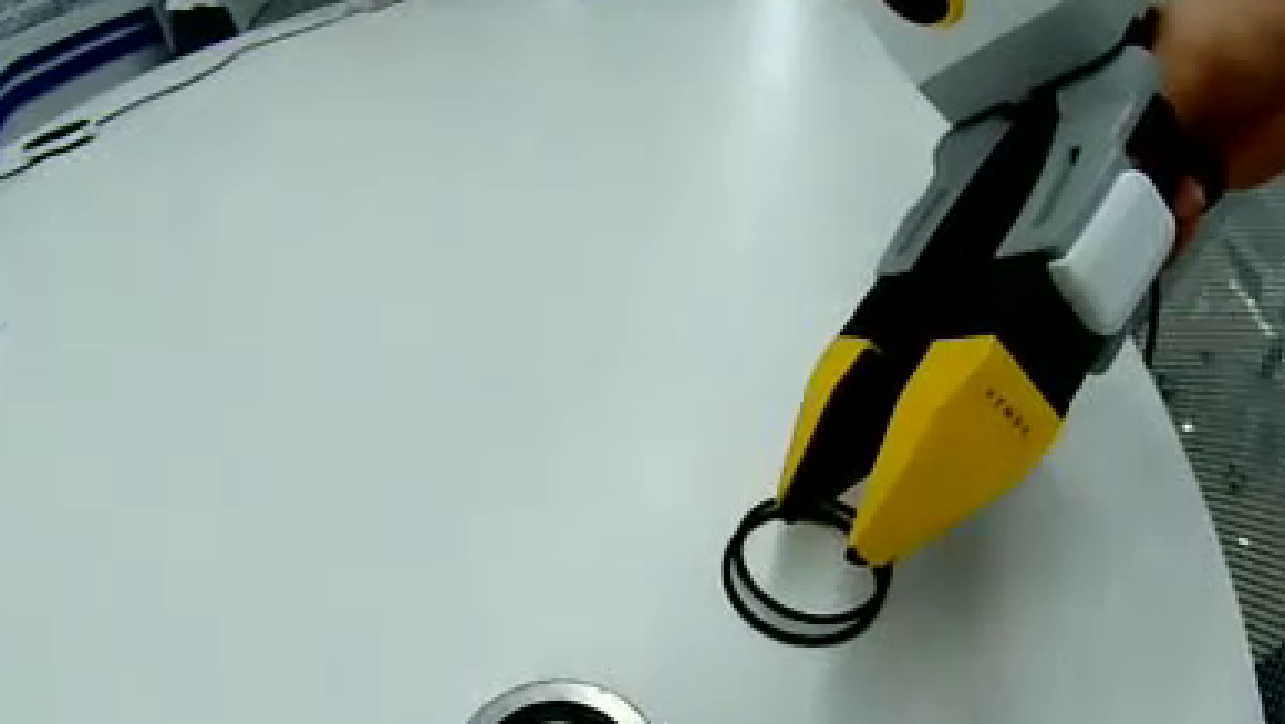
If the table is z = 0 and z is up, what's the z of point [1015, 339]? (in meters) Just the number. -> 0.080
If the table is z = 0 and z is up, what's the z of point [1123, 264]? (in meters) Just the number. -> 0.098
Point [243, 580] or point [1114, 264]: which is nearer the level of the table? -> point [243, 580]
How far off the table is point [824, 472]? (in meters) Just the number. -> 0.026
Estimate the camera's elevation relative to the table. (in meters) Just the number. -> 0.148
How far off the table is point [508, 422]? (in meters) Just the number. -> 0.000
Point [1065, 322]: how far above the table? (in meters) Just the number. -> 0.084
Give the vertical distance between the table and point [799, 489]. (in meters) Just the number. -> 0.023
